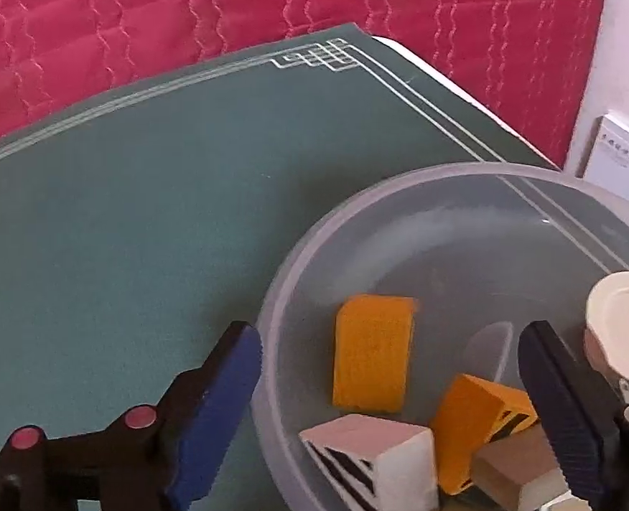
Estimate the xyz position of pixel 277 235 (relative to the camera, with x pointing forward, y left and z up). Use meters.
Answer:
(0.254, 0.021, 0.011)

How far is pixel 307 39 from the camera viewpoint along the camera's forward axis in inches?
17.05

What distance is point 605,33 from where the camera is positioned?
2.014 feet

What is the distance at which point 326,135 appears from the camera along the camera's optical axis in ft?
1.034

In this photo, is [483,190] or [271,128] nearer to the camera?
[483,190]

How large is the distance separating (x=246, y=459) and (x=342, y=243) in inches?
4.22

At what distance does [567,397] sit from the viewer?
7.6cm

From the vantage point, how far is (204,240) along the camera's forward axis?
0.256 m

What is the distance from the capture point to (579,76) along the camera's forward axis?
0.670 metres

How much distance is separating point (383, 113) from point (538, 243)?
16.7 centimetres

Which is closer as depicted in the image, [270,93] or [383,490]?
[383,490]

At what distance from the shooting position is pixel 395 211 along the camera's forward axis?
0.219m

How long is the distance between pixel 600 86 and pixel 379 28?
0.527 m

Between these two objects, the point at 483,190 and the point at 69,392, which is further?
the point at 483,190

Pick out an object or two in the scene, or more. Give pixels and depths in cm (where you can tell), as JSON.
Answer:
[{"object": "orange block", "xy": [372, 351], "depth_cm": 17.2}, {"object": "yellow-black block", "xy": [477, 427], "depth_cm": 14.0}, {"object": "striped wedge", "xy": [376, 474], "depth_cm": 12.9}, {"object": "green mat", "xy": [67, 279], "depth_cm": 24.2}, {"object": "clear plastic bowl", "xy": [462, 207]}]

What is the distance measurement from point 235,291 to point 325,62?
266 mm

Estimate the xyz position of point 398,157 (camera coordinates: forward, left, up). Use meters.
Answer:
(0.294, -0.057, 0.067)

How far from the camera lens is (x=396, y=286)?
0.215m
